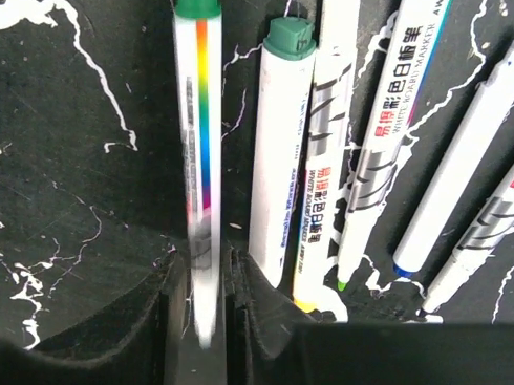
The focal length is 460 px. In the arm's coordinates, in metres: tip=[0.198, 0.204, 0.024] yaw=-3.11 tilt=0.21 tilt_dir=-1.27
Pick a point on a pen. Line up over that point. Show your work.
Pen: pixel (495, 94)
Spot straight below the gripper: (204, 259)
Error right in the image ≈ 0.077 m
Error up in the image ≈ 0.057 m
Image right, in the arm's axes = (cos(yaw), sin(yaw)) = (cos(-3.11), sin(-3.11)) = (-1.000, -0.032)
Image up, in the arm's axes = (-sin(yaw), cos(yaw)) = (0.032, -1.000)
Move = error right × image right + error up × image up = 0.077 × (-1.000, -0.032) + 0.057 × (0.032, -1.000) = (-0.075, -0.059) m
New position = tip + move = (0.198, 0.204) + (-0.075, -0.059) = (0.123, 0.145) m
Length of the move = √((-0.075)² + (-0.059)²) = 0.095 m
Lined up before moving (within 0.02 m)? 0.095 ≥ 0.02, so no
